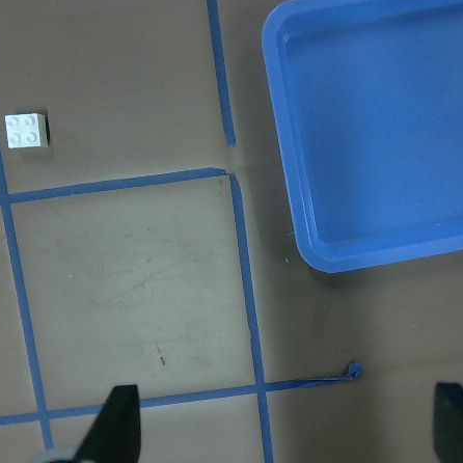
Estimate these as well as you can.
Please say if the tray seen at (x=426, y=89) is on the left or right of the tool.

From what I can see, right.

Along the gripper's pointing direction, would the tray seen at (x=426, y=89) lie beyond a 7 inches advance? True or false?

true

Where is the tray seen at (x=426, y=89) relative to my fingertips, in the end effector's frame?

Shift 6.5 inches to the right, 5.8 inches up and 14.1 inches forward.

